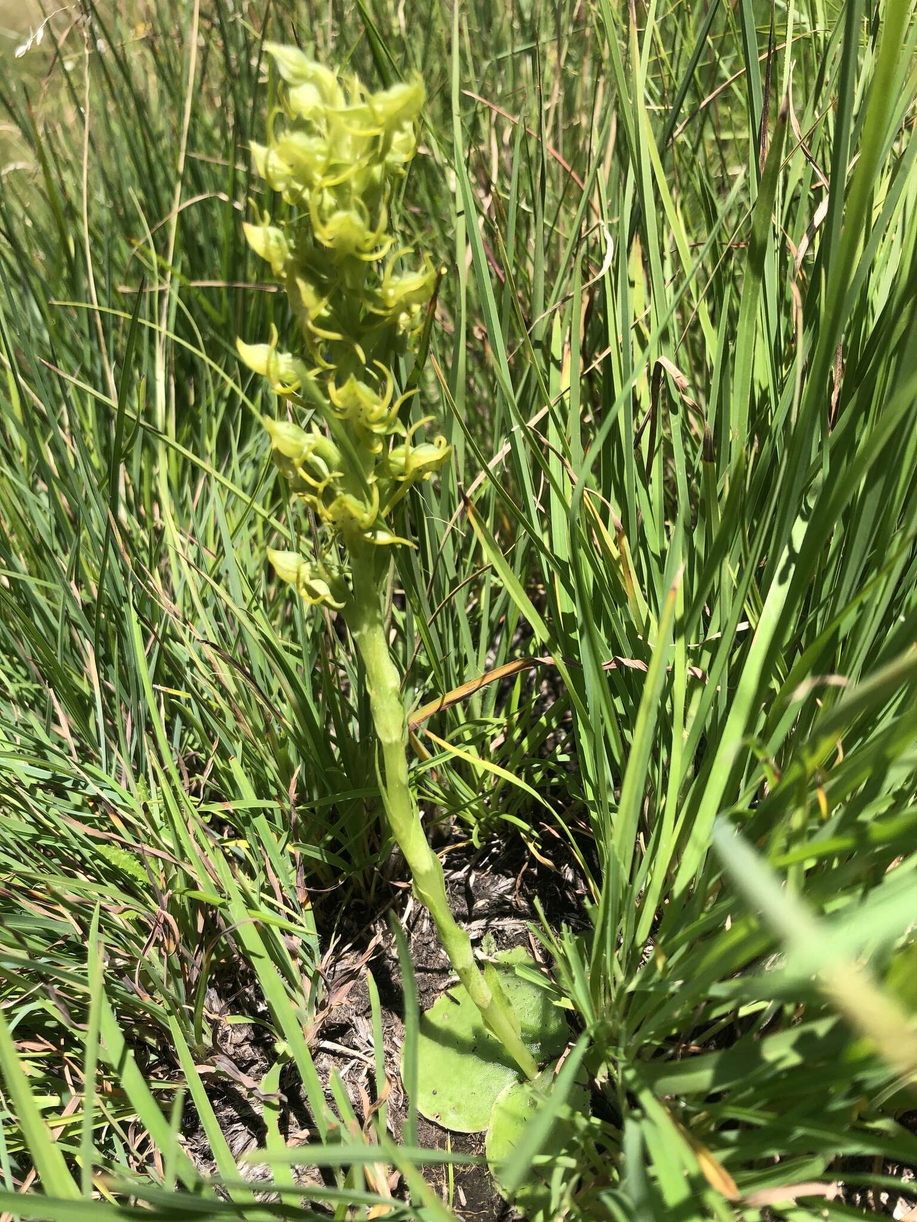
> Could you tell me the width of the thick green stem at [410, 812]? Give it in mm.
About 6 millimeters.
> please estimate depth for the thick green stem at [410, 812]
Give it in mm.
About 190 millimeters.
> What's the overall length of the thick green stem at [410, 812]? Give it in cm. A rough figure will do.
About 10 centimeters.
